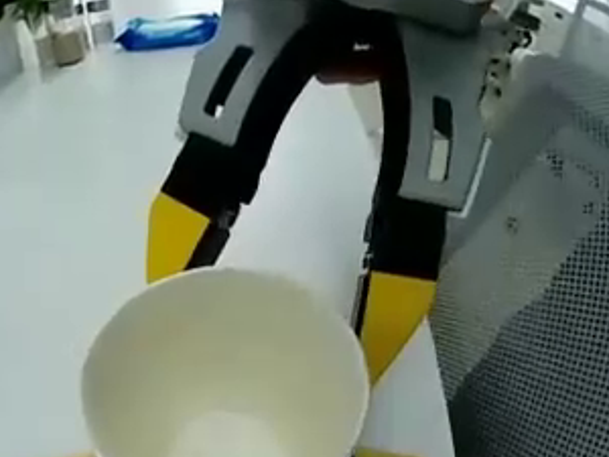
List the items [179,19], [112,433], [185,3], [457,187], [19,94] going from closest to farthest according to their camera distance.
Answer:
1. [112,433]
2. [457,187]
3. [19,94]
4. [179,19]
5. [185,3]

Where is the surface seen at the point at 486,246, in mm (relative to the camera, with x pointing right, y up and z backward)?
(133, -11, -292)

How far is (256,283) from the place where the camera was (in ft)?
0.419

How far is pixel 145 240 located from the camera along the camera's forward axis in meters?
0.298

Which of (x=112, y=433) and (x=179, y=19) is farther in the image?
(x=179, y=19)

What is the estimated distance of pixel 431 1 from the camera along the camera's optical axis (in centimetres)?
11.4

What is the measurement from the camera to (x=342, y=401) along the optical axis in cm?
10.8

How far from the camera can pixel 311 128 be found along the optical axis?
438mm

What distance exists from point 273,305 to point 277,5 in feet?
0.331

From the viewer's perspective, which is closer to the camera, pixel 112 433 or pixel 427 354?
pixel 112 433

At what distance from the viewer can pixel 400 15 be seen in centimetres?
13.0

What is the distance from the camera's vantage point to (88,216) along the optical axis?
12.33 inches

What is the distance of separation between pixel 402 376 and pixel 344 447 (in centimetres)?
15.3

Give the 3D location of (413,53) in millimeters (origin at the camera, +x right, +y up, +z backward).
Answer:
(38, 58, -132)

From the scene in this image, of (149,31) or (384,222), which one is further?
(149,31)

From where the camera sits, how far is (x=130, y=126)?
426 millimetres

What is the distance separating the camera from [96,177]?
0.353m

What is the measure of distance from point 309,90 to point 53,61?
447 millimetres

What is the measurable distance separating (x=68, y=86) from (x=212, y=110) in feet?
1.683

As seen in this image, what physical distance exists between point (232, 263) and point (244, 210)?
0.189 feet

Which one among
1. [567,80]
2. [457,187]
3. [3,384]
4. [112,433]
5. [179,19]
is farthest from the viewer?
[179,19]

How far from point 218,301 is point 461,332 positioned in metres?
0.230

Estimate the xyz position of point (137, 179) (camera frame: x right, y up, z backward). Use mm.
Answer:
(-145, 44, -353)
